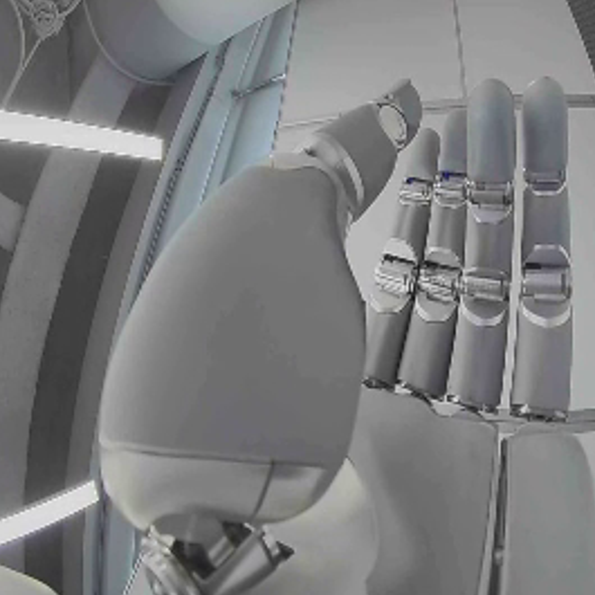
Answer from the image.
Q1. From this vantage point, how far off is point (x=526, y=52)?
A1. 0.773 m

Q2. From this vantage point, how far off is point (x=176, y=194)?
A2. 1.845 m

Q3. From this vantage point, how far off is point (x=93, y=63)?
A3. 1.649 m

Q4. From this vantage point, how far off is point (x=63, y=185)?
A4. 1.583 m

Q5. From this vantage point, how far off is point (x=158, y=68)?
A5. 1.837 m

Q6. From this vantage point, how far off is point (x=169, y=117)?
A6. 1.908 m

